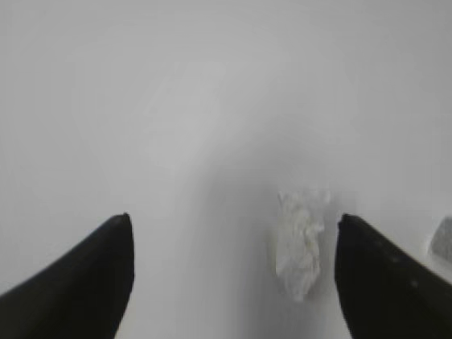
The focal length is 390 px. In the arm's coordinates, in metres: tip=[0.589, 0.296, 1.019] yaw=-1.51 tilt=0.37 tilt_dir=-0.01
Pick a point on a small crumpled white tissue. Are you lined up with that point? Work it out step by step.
Small crumpled white tissue: pixel (300, 241)
Spot straight below the gripper: (223, 177)
Error right in the picture ≈ 0.067 m
Error up in the picture ≈ -0.053 m
Picture right, in the arm's axes = (cos(yaw), sin(yaw)) = (cos(-1.51), sin(-1.51)) = (0.061, -0.998)
Picture up, in the arm's axes = (-sin(yaw), cos(yaw)) = (0.998, 0.061)
Move = error right · picture right + error up · picture up = 0.067 · (0.061, -0.998) + (-0.053) · (0.998, 0.061) = (-0.049, -0.070) m
Target = tip + move = (0.589, 0.296) + (-0.049, -0.070) = (0.540, 0.226) m
Length of the move = √((-0.049)² + (-0.070)²) = 0.085 m
Lined up (within 0.02 m)? 0.085 ≥ 0.02, so no
